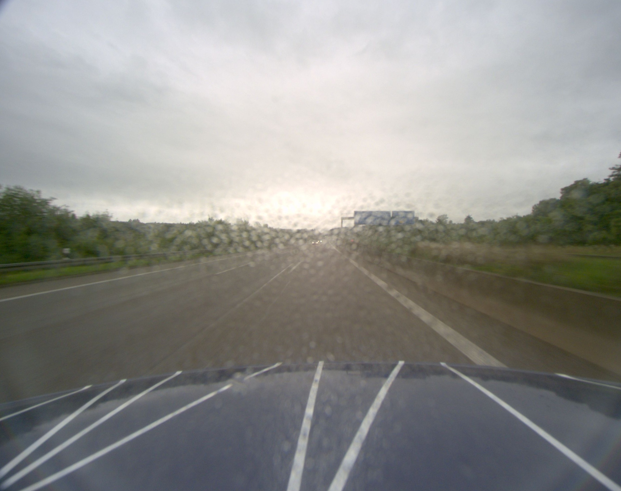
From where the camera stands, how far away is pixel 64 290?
940 centimetres

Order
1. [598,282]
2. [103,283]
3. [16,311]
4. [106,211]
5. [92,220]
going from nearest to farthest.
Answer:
[598,282], [16,311], [103,283], [92,220], [106,211]

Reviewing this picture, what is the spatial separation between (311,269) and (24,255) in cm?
1766

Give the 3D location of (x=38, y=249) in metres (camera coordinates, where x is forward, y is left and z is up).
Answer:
(15.37, 16.51, -0.23)

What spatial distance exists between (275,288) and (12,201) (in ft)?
63.3

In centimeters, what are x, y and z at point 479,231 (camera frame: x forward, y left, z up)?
(4712, -3520, 301)

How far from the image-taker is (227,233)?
4297cm

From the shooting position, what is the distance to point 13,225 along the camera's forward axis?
1598cm

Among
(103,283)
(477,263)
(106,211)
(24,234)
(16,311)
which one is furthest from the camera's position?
(106,211)

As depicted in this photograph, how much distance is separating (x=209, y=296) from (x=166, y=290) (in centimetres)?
231

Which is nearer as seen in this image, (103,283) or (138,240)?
(103,283)

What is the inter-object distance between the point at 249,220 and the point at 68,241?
44.3 meters

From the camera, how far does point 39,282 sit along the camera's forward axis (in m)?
10.9

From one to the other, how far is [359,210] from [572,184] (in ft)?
133

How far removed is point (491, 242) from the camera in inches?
1524

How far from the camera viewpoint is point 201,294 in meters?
7.95

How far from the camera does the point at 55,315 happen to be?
6.14m

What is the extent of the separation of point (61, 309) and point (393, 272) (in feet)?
36.0

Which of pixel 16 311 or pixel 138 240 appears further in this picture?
pixel 138 240

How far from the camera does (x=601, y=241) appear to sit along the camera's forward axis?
79.7 feet

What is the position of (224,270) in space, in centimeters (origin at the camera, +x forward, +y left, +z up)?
(1423, 498, -144)

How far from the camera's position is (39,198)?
19165 mm

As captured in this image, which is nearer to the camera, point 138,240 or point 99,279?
point 99,279
